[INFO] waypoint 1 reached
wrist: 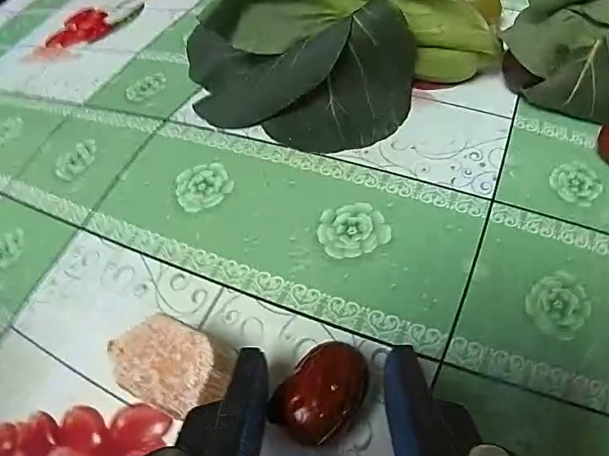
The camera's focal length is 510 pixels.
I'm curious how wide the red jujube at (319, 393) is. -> 2.6 cm
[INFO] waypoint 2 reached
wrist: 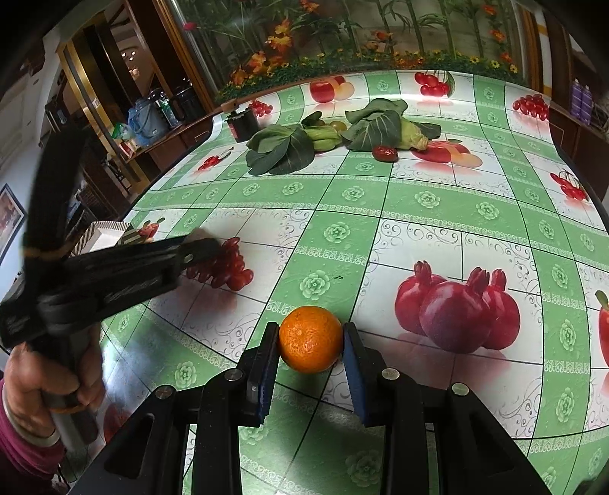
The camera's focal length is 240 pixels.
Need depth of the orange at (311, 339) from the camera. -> 10.2 cm
